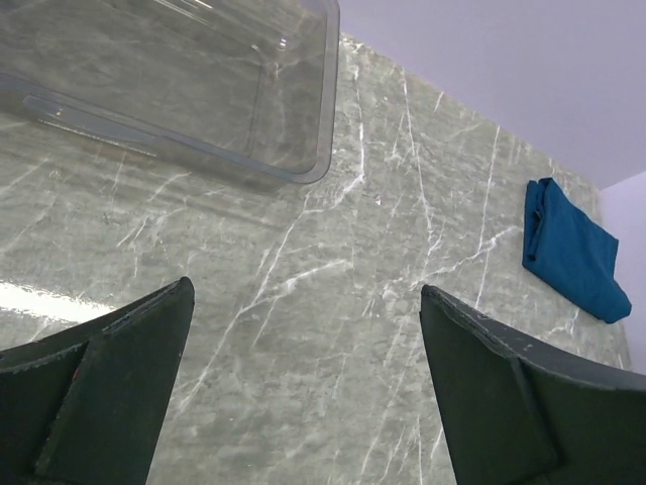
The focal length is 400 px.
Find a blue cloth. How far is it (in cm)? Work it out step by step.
Pixel: (568, 252)
Opposite edges: (525, 210), (630, 309)
Span in pixels = √((630 − 525)² + (309 − 210)²) = 144 px
Actual span ≈ 25.8 cm
Distance = focal length × actual span ÷ span in pixels = 400 × 25.8 ÷ 144 = 71.7 cm
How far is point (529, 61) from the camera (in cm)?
64.7
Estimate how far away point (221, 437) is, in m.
0.36
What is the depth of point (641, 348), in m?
0.74
